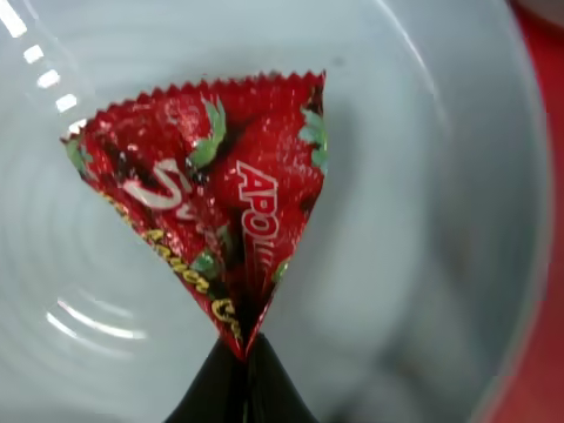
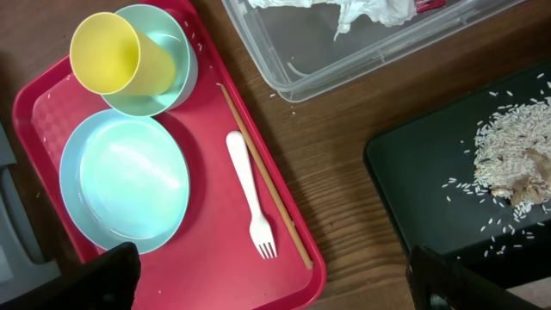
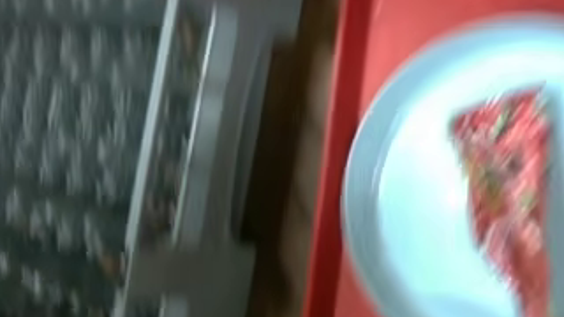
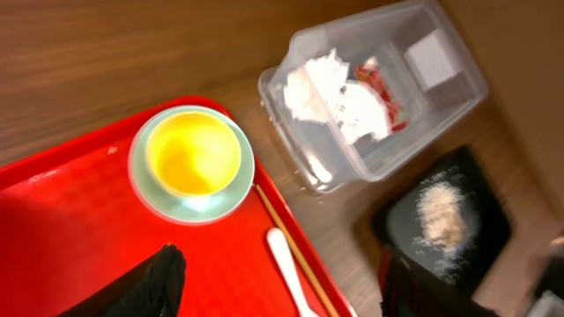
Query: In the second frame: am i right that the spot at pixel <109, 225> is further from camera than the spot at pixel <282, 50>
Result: yep
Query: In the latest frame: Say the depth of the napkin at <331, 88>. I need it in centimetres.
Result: 39.4 cm
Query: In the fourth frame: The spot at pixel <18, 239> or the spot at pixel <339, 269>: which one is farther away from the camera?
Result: the spot at pixel <339, 269>
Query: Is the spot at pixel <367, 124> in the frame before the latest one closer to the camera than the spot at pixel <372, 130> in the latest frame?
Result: yep
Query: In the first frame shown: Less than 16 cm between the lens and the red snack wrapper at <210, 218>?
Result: yep
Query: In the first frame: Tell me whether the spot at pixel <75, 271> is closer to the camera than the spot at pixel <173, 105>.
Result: nope
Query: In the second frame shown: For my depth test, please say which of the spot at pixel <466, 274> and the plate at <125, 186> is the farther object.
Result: the plate at <125, 186>
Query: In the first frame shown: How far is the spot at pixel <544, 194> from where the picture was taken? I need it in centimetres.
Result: 10.6 cm
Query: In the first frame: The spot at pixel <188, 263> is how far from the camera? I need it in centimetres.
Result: 7.9 cm
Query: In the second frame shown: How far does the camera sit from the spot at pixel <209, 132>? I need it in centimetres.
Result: 34.1 cm
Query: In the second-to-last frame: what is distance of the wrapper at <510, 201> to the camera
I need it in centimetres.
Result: 29.9 cm
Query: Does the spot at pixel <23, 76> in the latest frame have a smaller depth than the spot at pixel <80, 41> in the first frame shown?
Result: nope
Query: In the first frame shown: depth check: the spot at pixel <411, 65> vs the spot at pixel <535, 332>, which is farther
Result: the spot at pixel <535, 332>
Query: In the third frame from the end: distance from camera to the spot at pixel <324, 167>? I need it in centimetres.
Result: 32.1 cm
